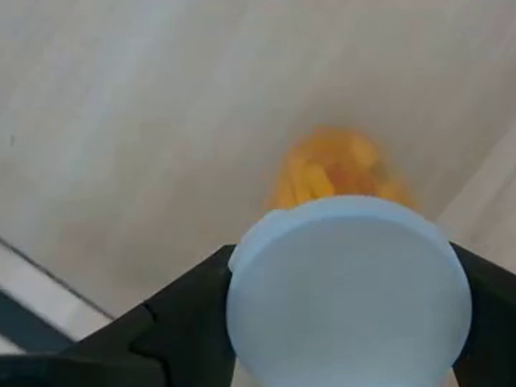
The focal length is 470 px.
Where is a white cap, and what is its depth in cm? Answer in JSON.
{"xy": [349, 307], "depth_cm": 8.2}
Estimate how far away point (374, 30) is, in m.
0.143
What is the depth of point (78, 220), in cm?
15.2
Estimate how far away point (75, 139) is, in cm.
14.9
